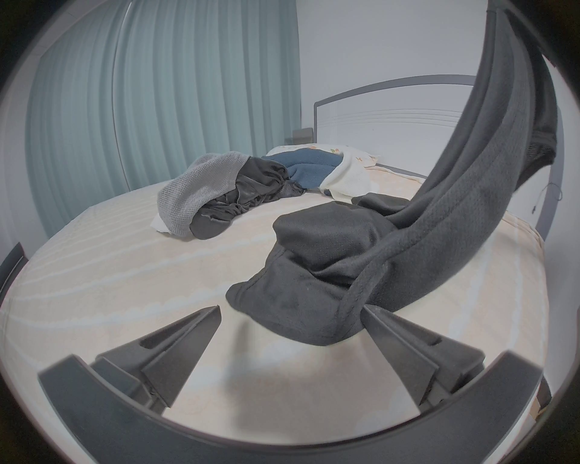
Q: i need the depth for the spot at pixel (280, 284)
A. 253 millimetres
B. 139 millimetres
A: B
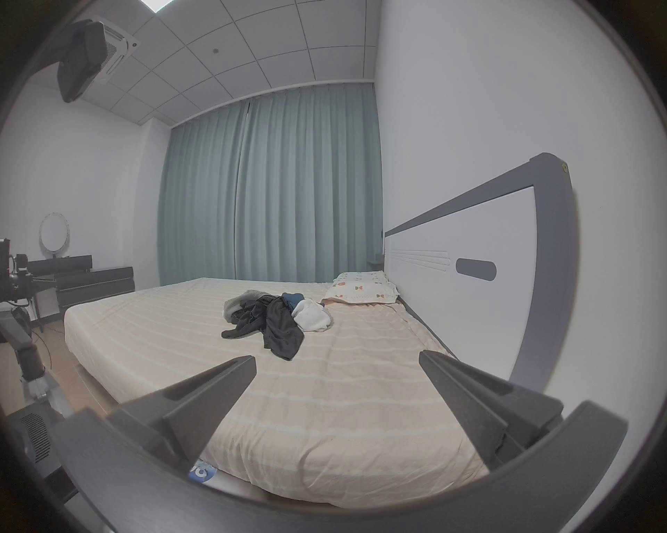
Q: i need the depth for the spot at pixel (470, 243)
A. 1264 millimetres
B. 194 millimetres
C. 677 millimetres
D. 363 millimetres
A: D
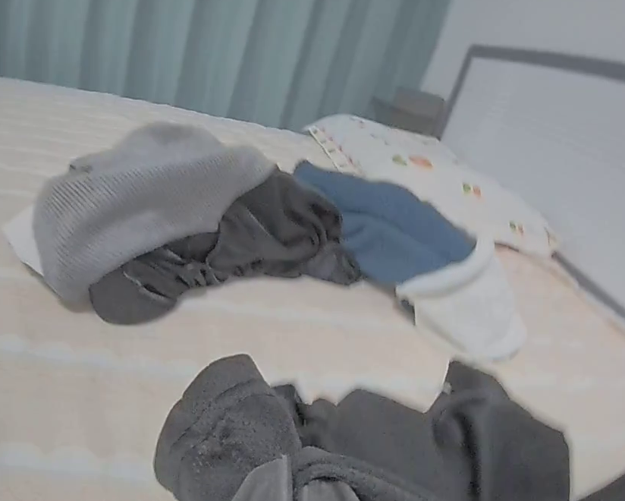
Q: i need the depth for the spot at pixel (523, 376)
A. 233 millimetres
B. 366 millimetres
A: B
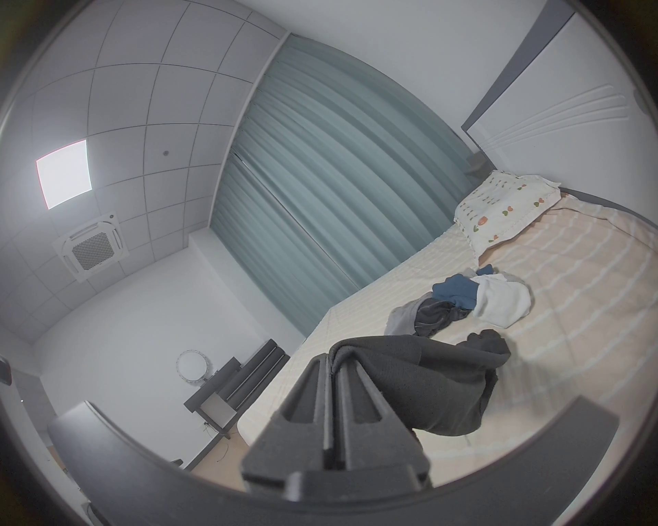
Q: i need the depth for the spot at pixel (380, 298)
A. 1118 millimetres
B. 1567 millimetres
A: A
